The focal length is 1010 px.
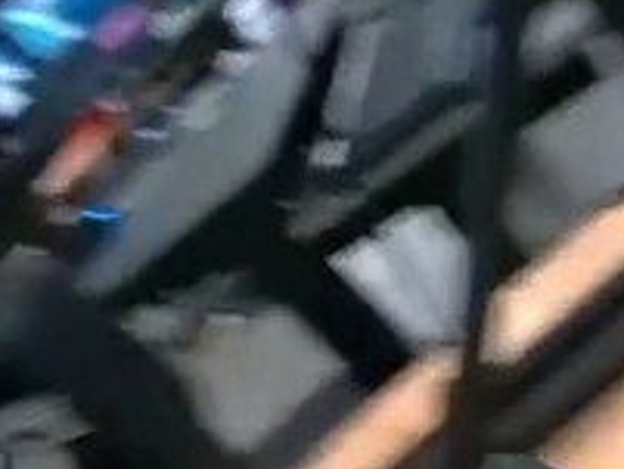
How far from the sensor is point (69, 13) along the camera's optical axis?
4.533ft

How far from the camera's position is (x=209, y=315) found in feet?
3.10

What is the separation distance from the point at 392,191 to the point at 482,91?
397 millimetres

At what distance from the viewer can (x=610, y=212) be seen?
703 mm

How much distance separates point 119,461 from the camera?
204 mm

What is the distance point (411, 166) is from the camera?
902 mm

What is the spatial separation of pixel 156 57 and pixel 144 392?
1.26 metres

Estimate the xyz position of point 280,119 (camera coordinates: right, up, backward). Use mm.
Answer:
(-35, 113, -1024)

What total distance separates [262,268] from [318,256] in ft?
0.18

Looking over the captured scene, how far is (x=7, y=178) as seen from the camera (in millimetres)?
286

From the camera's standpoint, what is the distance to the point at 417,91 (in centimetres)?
91.0

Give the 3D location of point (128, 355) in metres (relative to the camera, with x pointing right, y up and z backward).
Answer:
(-0.038, -0.025, -0.204)

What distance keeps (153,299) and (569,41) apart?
41.8 cm

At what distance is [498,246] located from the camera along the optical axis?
539 mm

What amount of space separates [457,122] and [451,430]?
0.37 metres

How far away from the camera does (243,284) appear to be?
3.113 feet

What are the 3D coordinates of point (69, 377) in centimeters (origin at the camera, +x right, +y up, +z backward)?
(-4.7, -2.8, -19.0)
